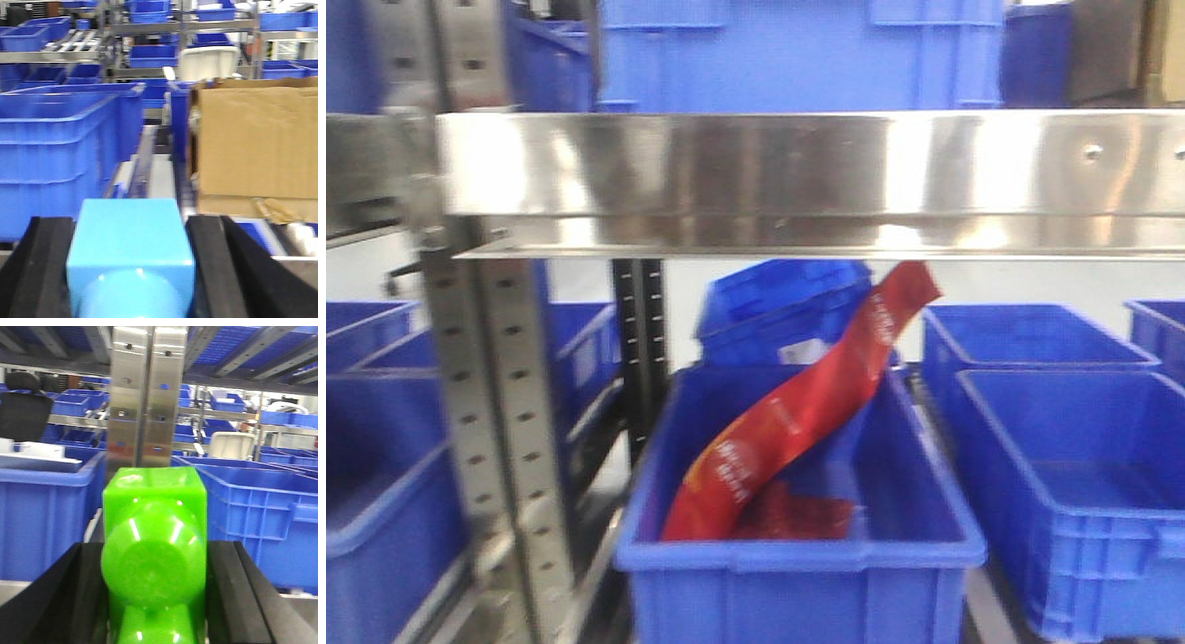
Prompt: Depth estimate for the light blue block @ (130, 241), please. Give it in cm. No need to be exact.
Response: 11

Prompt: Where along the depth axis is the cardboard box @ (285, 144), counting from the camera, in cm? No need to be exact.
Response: 54

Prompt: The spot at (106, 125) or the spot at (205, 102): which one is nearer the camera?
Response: spot at (205, 102)

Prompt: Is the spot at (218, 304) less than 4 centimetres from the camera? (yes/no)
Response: no

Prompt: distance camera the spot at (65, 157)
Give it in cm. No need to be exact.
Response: 47

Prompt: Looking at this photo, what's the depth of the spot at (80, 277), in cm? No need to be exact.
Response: 9

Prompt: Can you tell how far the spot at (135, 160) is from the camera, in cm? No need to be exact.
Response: 92

